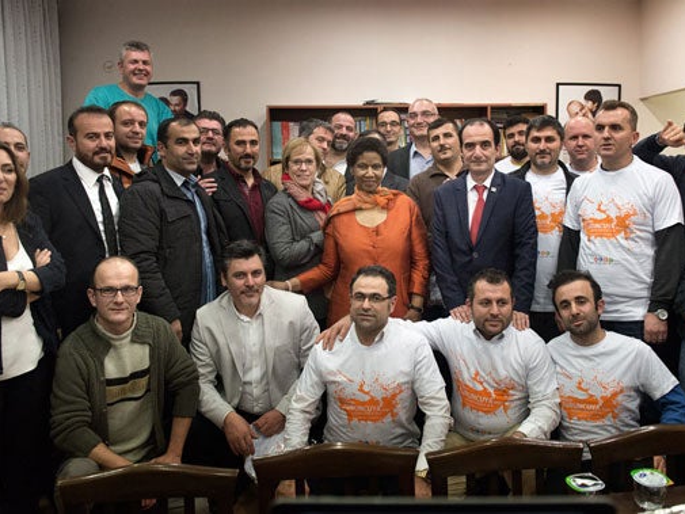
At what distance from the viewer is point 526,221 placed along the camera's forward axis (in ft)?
9.47

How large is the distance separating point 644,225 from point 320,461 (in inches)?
69.2

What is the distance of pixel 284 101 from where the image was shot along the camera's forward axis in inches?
233

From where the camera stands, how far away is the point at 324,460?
5.66ft

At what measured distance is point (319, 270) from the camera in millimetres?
3165

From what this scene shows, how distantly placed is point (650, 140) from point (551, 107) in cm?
299

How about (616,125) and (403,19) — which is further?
(403,19)

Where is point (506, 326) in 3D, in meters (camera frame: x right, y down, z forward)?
(0.64, 0.27, 2.55)

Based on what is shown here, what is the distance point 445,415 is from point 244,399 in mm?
888

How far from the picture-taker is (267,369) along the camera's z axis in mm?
2832

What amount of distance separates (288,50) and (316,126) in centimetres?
184

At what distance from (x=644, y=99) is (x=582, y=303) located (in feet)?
14.2

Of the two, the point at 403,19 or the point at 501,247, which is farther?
the point at 403,19

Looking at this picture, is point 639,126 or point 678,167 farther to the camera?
point 639,126

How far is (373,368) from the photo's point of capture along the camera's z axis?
2521 millimetres

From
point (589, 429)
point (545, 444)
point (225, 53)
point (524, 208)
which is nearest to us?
point (545, 444)

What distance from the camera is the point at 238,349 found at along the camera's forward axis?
9.22ft

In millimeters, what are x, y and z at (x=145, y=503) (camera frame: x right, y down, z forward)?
(-679, 855, 2338)

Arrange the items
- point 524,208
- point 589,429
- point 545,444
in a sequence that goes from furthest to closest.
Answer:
point 524,208 > point 589,429 > point 545,444

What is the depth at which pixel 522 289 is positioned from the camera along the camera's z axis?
2.84 metres

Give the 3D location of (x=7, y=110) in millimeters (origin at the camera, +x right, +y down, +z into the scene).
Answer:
(-2383, -1044, 4870)

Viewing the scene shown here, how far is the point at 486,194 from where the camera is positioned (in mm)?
2941

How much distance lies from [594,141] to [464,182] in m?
0.70
